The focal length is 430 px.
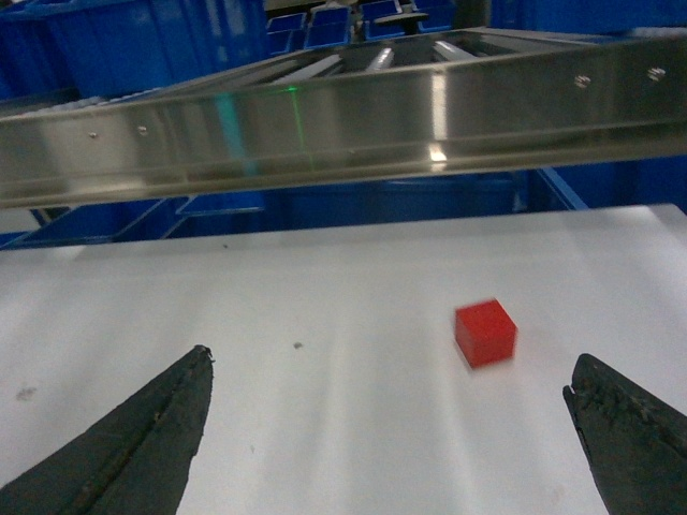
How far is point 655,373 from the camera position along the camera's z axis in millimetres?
310

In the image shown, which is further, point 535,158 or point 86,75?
point 86,75

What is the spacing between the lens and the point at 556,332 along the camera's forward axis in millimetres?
350

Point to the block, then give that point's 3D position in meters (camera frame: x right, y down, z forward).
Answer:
(486, 333), at (0.100, 0.050, 0.319)

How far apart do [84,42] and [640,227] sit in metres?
1.015

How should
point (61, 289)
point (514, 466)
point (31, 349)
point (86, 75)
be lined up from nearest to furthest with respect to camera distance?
point (514, 466)
point (31, 349)
point (61, 289)
point (86, 75)

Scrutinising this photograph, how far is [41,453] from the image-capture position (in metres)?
0.331

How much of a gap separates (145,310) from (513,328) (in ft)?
1.182

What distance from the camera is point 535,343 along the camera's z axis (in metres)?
0.344

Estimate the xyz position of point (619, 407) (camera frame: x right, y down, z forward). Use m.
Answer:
(0.052, 0.027, 0.083)

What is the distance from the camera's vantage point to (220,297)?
17.54 inches

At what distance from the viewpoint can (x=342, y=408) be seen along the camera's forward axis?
324 mm

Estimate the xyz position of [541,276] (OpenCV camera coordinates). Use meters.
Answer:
(0.180, 0.009, 0.405)

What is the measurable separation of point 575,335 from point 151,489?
1.131 feet

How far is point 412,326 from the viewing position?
1.234 ft

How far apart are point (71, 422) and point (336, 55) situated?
103.5 cm

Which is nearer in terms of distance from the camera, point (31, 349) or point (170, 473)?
point (170, 473)

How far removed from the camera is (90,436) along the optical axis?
70 millimetres
